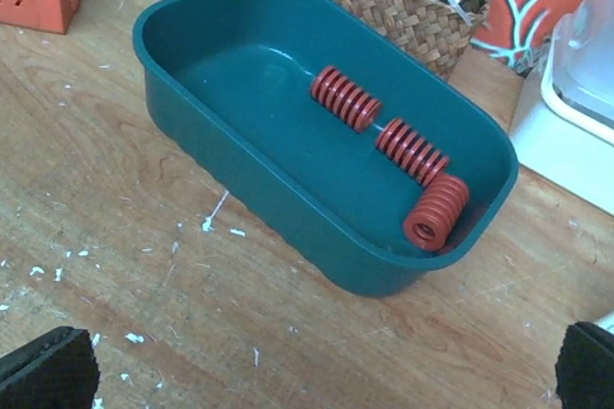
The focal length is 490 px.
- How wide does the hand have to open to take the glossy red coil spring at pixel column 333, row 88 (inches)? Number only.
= 1
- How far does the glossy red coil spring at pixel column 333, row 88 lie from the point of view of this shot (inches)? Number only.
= 15
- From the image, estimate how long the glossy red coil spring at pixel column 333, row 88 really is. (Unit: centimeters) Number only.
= 5
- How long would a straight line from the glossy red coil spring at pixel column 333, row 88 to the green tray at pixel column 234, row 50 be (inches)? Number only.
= 3
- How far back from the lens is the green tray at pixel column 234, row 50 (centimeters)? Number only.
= 39
